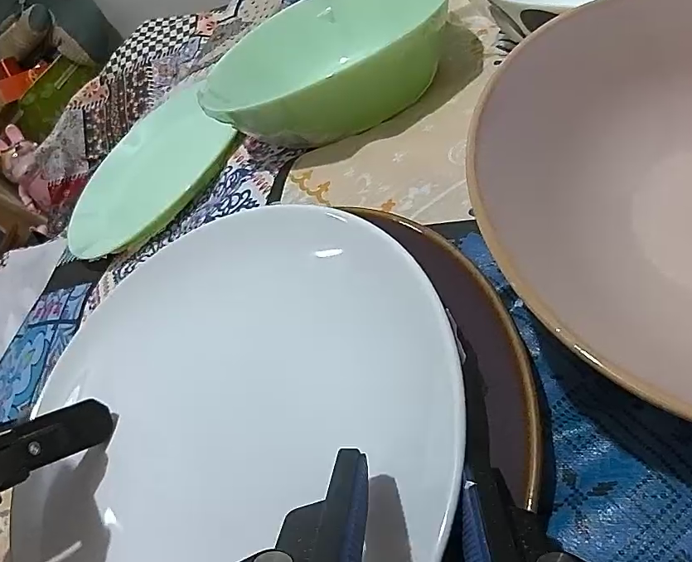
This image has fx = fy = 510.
**Question:** Is point (404,13) farther from the camera than point (682,285), or is it the other way around? Tell me briefly.
**Answer:** Point (404,13), I'd say.

**Question:** Is point (42,304) farther from the camera than point (639,268), or is it the other way around? Tell me briefly.
**Answer:** Point (42,304), I'd say.

**Question:** Is point (272,27) farther from the camera than point (38,26), or is it the other way around? Tell me briefly.
**Answer:** Point (38,26), I'd say.

